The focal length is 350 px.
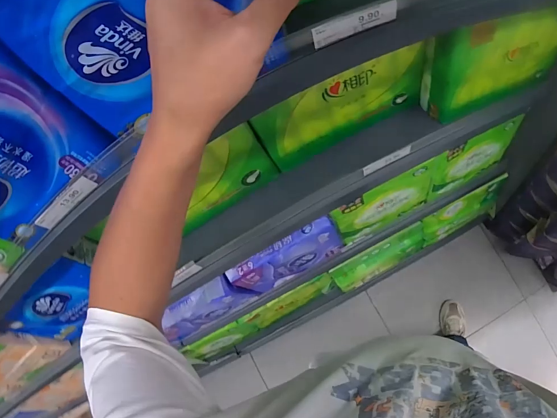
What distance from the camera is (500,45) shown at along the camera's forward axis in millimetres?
469

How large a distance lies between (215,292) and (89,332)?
1.728 ft

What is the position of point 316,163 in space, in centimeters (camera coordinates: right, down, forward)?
(7.8, -9.5, 72.6)

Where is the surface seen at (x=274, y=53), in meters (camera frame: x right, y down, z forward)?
(-0.012, -0.158, 0.335)

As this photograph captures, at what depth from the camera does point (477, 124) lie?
65.4 centimetres

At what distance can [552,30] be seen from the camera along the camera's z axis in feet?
1.487

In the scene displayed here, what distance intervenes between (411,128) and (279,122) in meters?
0.306

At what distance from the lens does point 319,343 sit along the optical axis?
1446 millimetres

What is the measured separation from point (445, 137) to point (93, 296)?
25.98 inches

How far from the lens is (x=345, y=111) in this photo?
61.2 centimetres

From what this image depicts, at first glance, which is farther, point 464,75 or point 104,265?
point 464,75

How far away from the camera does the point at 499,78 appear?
548mm

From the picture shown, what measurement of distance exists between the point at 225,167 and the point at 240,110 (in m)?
0.237

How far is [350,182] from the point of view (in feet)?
2.143

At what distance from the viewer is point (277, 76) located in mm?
358

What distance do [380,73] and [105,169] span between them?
452 millimetres

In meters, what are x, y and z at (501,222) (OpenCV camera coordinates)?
(0.874, 0.039, 1.182)

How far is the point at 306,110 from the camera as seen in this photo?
57.3 centimetres

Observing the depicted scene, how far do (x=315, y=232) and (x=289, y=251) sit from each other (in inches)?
2.91
